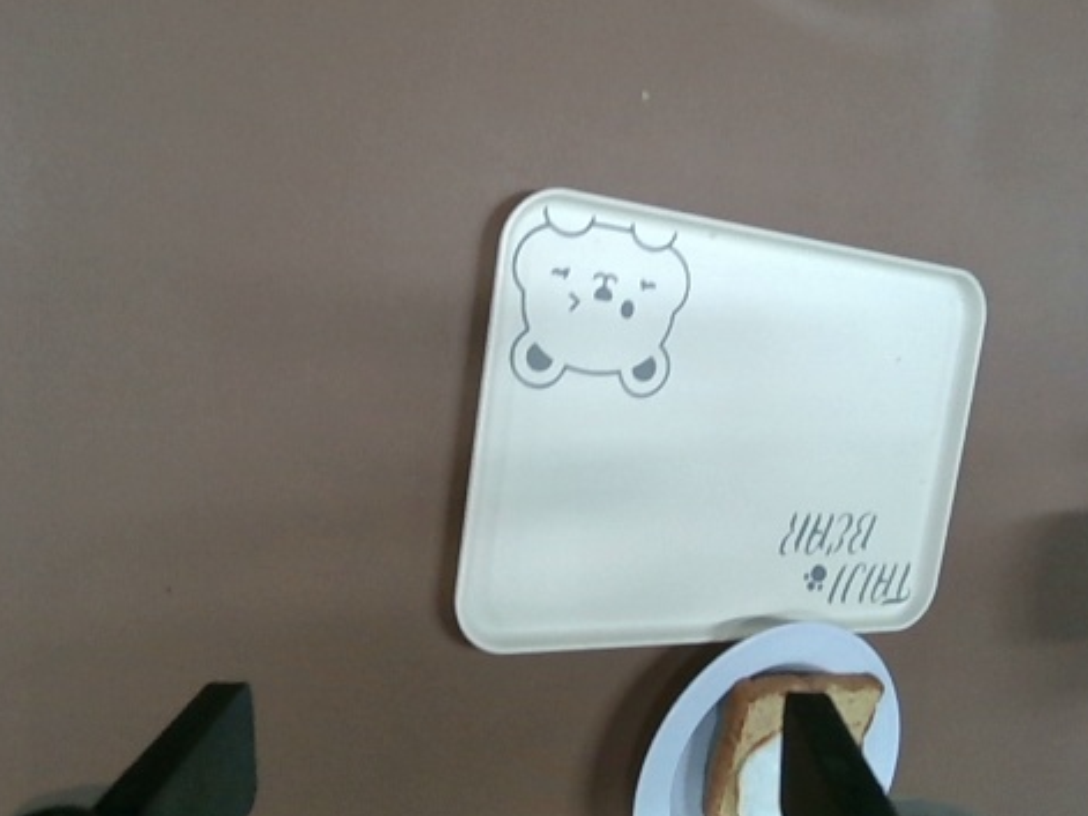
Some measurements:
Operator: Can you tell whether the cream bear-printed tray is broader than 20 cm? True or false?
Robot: true
